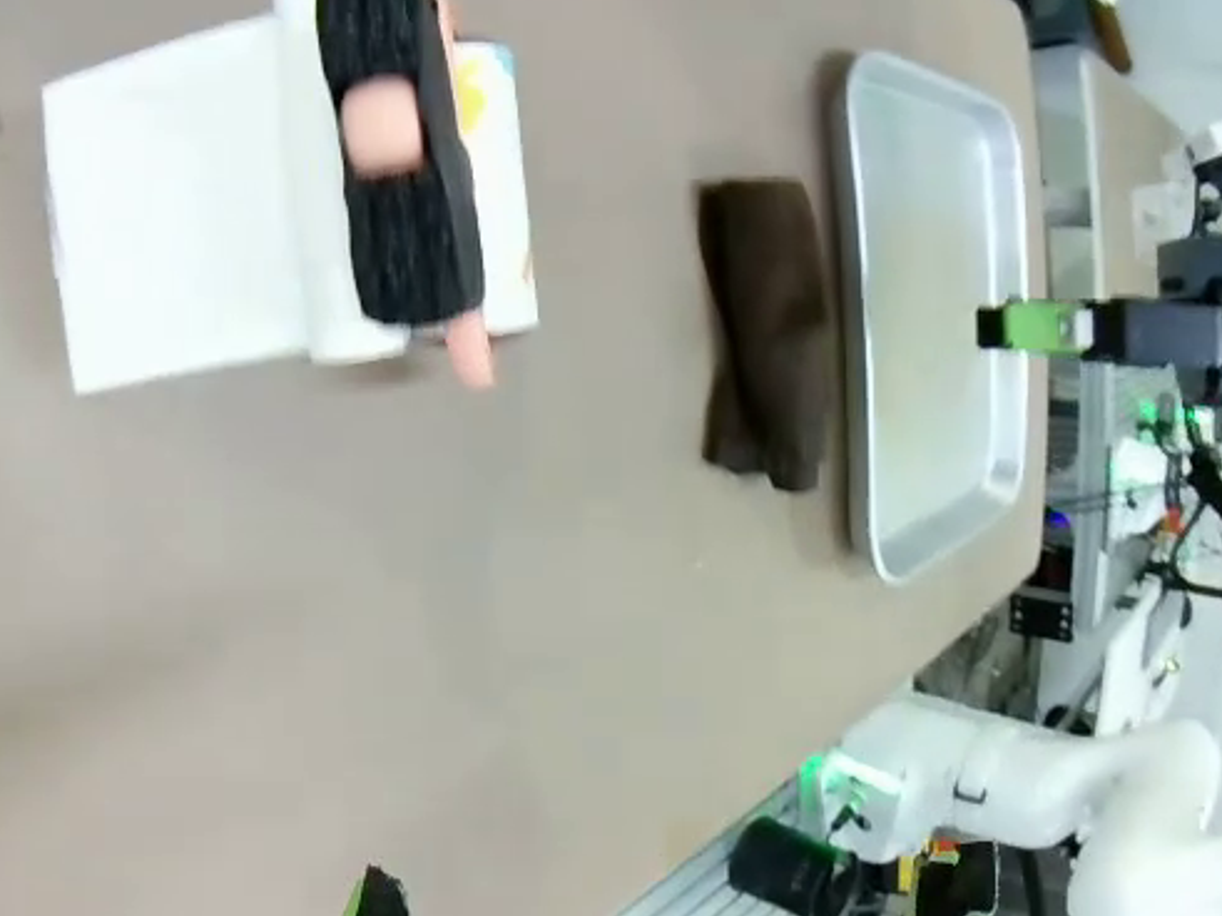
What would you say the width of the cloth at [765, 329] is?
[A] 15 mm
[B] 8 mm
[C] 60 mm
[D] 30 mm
C
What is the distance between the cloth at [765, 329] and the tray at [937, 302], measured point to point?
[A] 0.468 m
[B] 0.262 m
B
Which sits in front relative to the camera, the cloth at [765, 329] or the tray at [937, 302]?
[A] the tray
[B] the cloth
B
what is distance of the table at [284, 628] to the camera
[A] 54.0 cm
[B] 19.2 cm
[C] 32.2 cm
C
